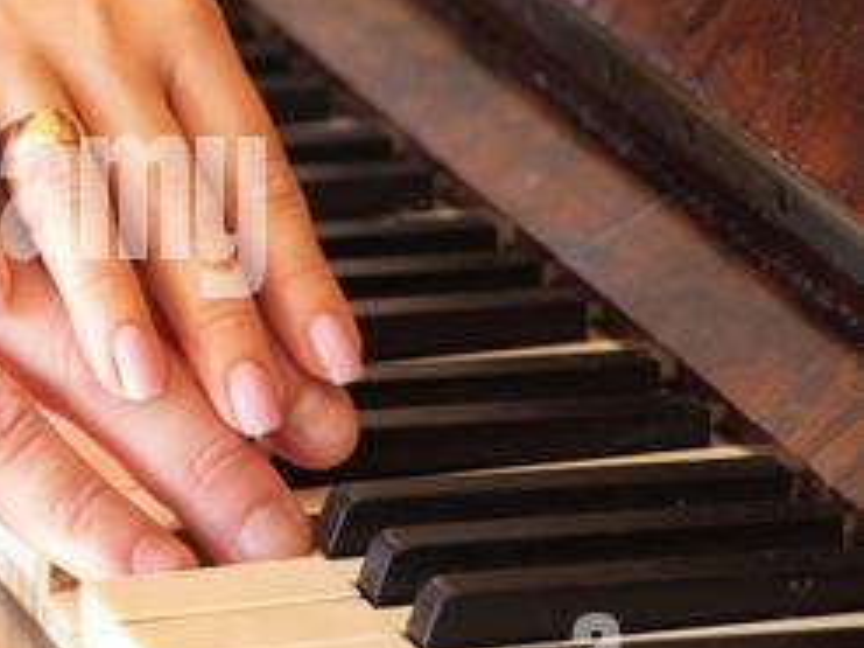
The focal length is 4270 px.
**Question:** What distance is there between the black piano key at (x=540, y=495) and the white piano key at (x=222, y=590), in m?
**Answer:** Roughly 0.064 m.

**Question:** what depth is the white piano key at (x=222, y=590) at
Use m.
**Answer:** Roughly 0.728 m.

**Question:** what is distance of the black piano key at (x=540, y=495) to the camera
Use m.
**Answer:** Roughly 0.754 m.

